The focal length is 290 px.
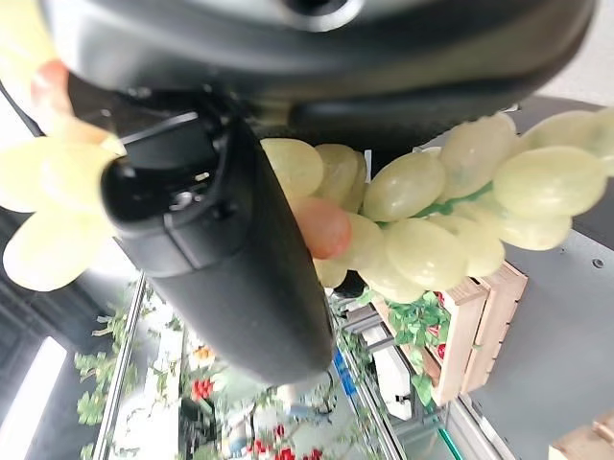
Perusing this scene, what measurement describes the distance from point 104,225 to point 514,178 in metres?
0.125

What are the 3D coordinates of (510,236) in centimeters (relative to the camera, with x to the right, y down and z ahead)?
(7.3, -0.1, 10.2)

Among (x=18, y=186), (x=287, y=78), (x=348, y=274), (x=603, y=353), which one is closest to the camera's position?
(x=287, y=78)

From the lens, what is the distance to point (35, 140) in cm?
8.4

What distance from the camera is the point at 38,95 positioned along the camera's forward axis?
0.219 ft

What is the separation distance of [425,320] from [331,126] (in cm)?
70.4

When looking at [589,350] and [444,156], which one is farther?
[589,350]

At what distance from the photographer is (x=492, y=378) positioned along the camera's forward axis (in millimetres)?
668

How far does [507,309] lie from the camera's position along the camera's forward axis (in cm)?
50.5

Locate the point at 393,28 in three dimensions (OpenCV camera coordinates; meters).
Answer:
(0.013, -0.030, 0.041)

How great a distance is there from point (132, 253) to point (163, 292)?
0.039 feet

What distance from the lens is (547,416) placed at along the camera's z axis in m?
0.537

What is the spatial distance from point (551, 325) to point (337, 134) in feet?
1.848

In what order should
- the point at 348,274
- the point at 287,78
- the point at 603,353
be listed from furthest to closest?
the point at 603,353 > the point at 348,274 > the point at 287,78

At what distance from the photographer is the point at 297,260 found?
71 millimetres

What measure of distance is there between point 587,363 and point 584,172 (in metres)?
0.518

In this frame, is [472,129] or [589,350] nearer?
[472,129]

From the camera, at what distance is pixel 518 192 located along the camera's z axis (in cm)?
9.0

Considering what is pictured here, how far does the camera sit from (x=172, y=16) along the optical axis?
0.134 ft

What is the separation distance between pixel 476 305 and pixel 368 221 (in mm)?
478

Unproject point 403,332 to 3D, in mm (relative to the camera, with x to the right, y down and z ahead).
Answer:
(272, 257, 791)

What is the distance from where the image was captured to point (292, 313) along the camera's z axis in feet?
0.242

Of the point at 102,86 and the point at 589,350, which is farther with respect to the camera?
the point at 589,350
